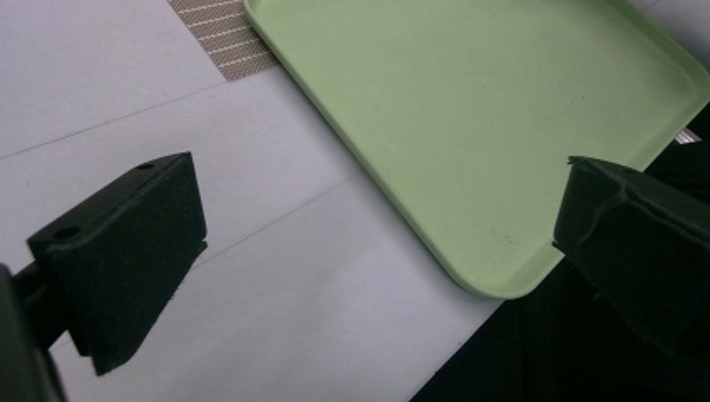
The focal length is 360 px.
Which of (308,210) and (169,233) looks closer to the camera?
(169,233)

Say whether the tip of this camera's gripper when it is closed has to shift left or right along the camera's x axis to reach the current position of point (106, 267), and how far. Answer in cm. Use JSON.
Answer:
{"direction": "left", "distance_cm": 4.6}

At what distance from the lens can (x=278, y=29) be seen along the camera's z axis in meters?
0.25

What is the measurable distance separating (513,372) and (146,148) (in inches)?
8.78

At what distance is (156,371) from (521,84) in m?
0.30

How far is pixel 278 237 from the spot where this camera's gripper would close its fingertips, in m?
0.09

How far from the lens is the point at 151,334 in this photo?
15.1 centimetres

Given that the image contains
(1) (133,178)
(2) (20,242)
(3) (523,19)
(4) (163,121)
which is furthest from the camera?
(3) (523,19)

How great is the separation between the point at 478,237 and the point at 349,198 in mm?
79

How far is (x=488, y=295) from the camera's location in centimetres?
19.0

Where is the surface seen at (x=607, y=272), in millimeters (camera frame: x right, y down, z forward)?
(52, 15, 75)

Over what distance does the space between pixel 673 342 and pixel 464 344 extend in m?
0.13

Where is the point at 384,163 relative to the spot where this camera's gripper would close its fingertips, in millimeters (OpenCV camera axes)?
(13, -18, 111)

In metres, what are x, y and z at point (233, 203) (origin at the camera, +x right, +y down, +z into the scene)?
(-0.063, 0.001, 0.187)

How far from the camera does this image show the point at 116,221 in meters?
0.06

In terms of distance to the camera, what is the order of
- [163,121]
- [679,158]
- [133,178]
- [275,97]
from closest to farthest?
[133,178] → [163,121] → [275,97] → [679,158]

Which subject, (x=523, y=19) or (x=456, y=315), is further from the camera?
(x=523, y=19)

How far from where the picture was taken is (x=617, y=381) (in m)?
0.20

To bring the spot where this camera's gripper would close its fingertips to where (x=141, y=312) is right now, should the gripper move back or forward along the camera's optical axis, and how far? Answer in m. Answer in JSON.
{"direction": "back", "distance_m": 0.040}

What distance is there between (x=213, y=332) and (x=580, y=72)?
0.35 metres

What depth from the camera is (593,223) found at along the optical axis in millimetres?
78

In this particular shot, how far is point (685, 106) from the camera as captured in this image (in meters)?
0.33

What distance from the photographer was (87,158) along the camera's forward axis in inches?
6.98

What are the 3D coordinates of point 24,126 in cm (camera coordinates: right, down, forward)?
(-16.1, -3.7, 17.6)

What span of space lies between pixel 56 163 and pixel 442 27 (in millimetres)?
276

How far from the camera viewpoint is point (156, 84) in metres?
0.21

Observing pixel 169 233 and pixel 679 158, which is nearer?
pixel 169 233
